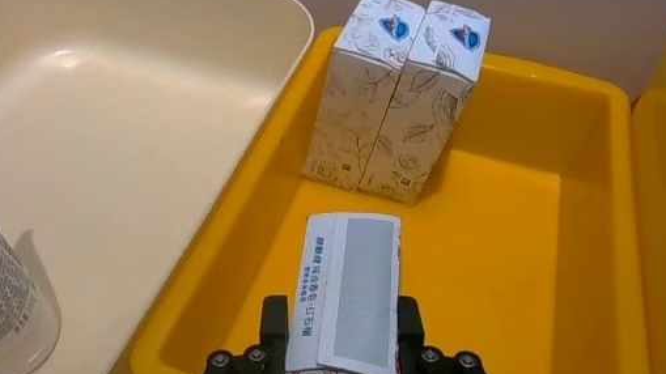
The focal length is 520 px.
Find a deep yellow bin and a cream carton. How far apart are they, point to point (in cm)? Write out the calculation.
Deep yellow bin: pixel (520, 242), depth ≈ 30.4 cm
Cream carton: pixel (441, 69), depth ≈ 24.1 cm
Offset in the image plane ≈ 10.6 cm
Depth offset = 30.4 − 24.1 = 6.3 cm
Distance = √(offset in the image plane² + depth offset²) = √(10.6² + 6.3²) = 12.3 cm
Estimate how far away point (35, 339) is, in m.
0.242
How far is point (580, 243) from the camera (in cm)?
26.5
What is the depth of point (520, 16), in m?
0.292
